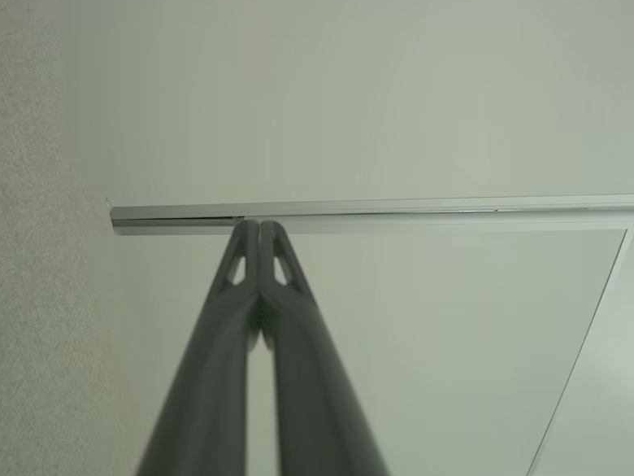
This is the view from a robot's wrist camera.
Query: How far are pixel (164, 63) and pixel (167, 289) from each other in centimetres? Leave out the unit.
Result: 46.1
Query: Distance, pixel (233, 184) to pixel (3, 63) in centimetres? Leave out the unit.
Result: 50.5
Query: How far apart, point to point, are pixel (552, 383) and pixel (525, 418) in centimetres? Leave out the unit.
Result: 11.0
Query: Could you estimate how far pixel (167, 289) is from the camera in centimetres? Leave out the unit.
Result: 82.8
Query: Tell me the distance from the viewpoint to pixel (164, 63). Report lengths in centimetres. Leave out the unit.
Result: 59.5
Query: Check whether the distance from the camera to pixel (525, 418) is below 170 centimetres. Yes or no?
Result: Yes
